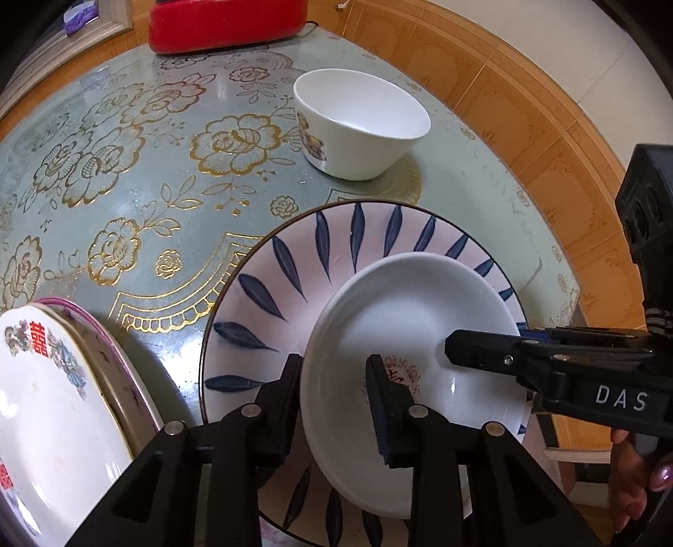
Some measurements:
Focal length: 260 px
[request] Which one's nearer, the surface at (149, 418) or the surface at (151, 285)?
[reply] surface at (149, 418)
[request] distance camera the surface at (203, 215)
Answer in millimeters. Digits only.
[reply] 163
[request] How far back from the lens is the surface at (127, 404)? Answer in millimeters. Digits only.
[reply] 94
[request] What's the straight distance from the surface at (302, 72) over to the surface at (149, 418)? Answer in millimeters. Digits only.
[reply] 403
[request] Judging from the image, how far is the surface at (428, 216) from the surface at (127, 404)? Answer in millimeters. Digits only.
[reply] 194
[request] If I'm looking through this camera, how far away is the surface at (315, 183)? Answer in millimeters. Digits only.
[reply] 192
